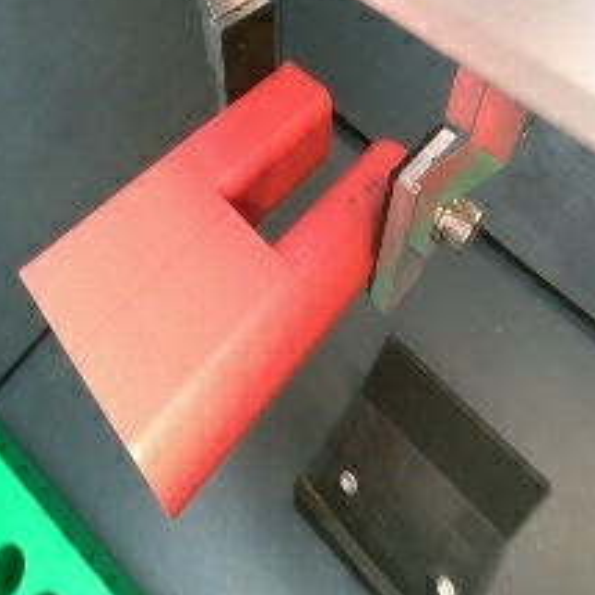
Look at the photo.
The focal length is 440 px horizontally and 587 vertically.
1. how far away is the spot at pixel (344,325) from the camera in this shot
A. 0.128 m B. 0.341 m C. 0.209 m
B
2. Estimate the true distance between the spot at pixel (31,319) and the spot at pixel (344,325).
A. 0.498 m B. 0.240 m
B
3. Work out how far the spot at pixel (206,502) is from the camera's viewpoint.
A. 0.117 m B. 0.186 m C. 0.296 m D. 0.471 m
C
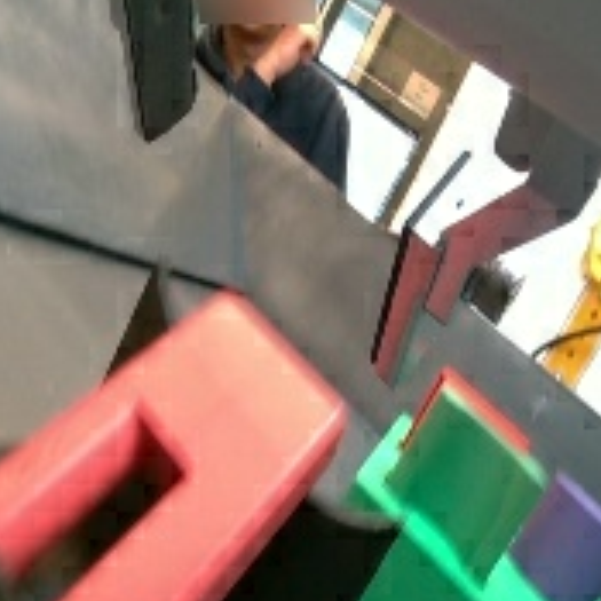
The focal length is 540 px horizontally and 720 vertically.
4. how far away is the spot at pixel (434,479) from the camera in this shot
A. 0.563 m B. 0.294 m C. 1.077 m D. 0.154 m
B
5. Estimate the true distance between the spot at pixel (293,331) and the spot at pixel (400,97).
A. 4.578 m B. 2.394 m
B
6. Work out how far the spot at pixel (400,97) is from the camera's viewpoint.
A. 17.495 m B. 2.842 m C. 5.209 m D. 9.546 m
B
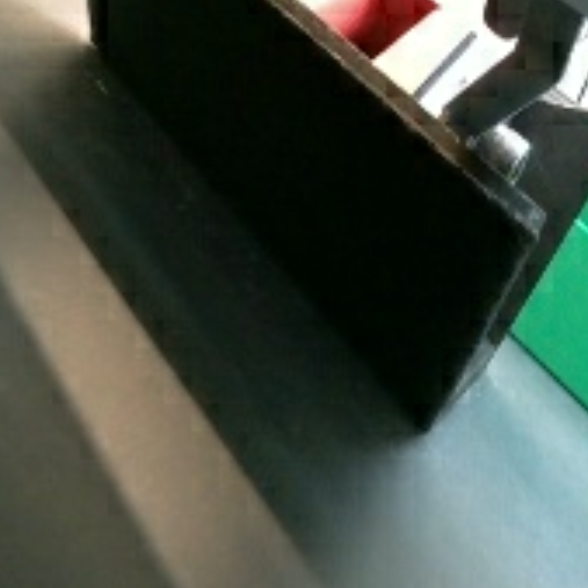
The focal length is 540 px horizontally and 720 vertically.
7. how far away is the spot at pixel (43,367) from the camera in this shot
A. 0.056 m B. 0.082 m C. 0.039 m D. 0.027 m
A
8. Estimate the true distance between the spot at pixel (297,92) and the spot at pixel (426,314).
A. 0.023 m B. 0.038 m
B
9. Work out how far the spot at pixel (12,133) is from the camera's viewpoint.
A. 0.086 m B. 0.271 m C. 0.481 m D. 0.152 m
A
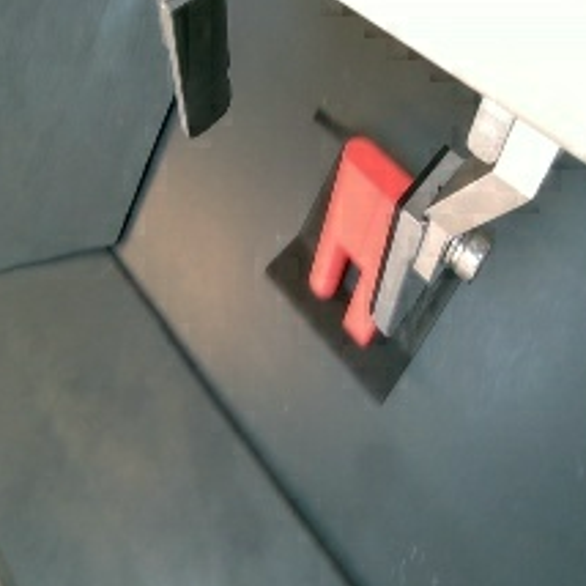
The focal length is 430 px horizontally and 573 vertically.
10. how far away is the spot at pixel (99,132) from the camera in this shot
A. 0.411 m B. 0.635 m
A
11. Estimate the true distance between the spot at pixel (99,132) and the spot at pixel (253,236).
A. 0.853 m B. 1.874 m C. 0.177 m D. 0.388 m
C
12. Work out how far the spot at pixel (53,190) is from the camera's viewpoint.
A. 0.212 m B. 0.105 m C. 0.053 m D. 0.424 m
D
